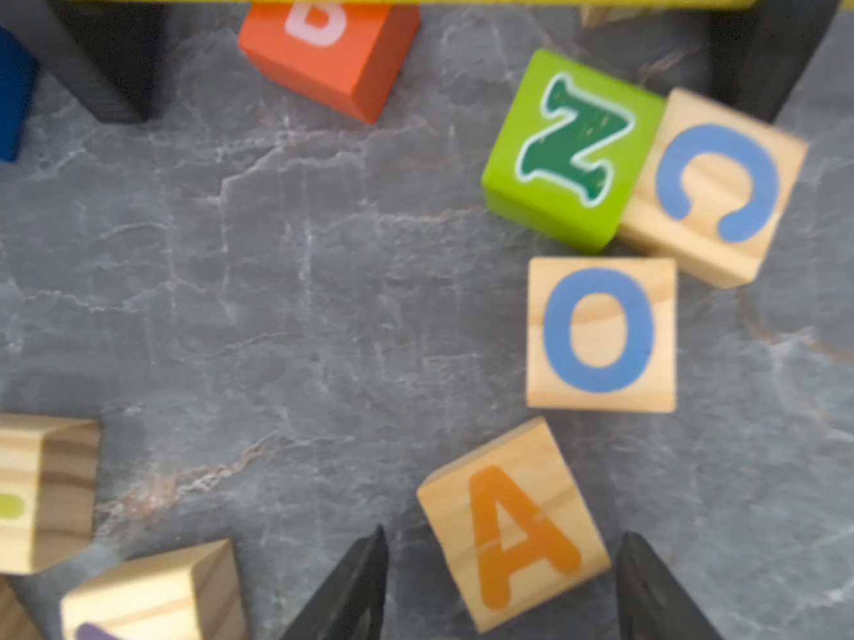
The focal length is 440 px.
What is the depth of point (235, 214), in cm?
11.0
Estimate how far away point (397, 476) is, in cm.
10.5
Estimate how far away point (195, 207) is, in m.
0.111
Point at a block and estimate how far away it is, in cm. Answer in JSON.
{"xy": [512, 524], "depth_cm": 9.0}
